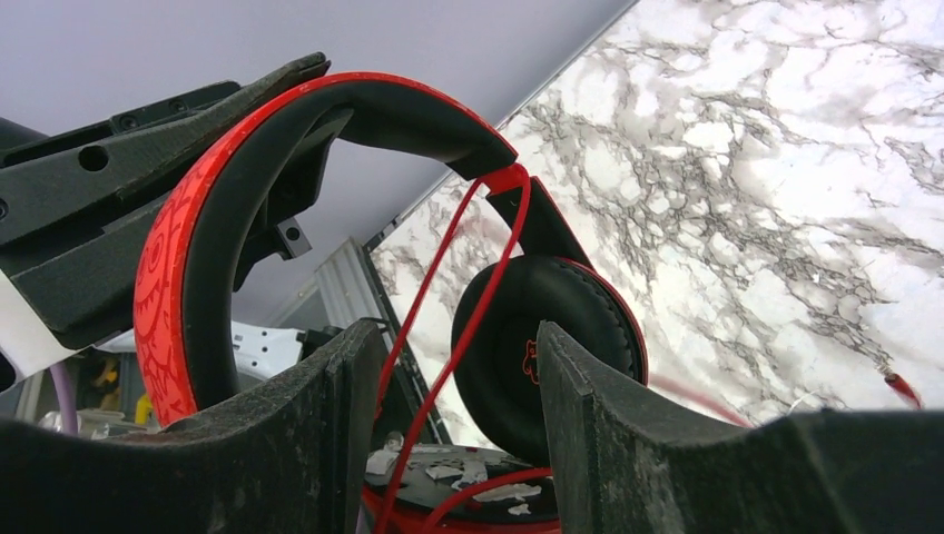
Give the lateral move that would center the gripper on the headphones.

left: 0.029m

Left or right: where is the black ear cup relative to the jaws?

right

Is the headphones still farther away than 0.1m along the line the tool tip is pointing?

no

